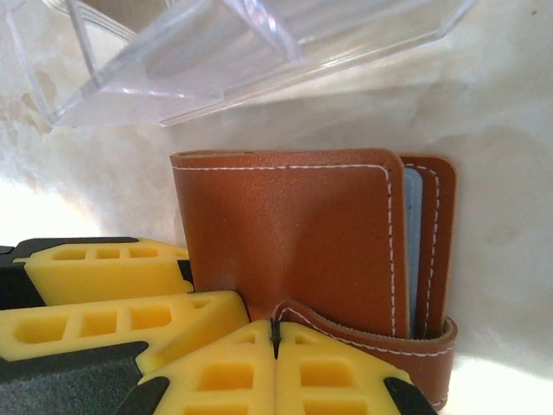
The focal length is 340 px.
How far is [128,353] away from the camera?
0.234 feet

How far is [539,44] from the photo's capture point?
0.062 meters

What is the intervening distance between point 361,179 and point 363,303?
0.030 m

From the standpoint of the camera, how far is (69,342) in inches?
2.89

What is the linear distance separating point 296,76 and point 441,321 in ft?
0.232

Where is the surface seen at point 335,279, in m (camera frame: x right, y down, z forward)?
(0.014, 0.016, 0.081)

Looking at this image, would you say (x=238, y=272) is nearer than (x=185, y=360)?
No

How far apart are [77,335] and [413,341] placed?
2.98 inches

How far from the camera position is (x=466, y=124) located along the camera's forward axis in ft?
0.236

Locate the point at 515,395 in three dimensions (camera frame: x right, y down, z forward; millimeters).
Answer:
(60, 46, 85)

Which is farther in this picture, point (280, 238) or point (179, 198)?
point (179, 198)

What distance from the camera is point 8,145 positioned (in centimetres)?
19.7

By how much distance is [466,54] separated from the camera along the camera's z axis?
6.8 centimetres

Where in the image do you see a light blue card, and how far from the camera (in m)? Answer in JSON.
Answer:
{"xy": [414, 243], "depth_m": 0.075}

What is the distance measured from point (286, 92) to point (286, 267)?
0.047 meters

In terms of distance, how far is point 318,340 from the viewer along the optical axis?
7.8 cm

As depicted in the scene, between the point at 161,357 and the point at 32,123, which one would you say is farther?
the point at 32,123

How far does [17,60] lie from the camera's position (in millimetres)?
160
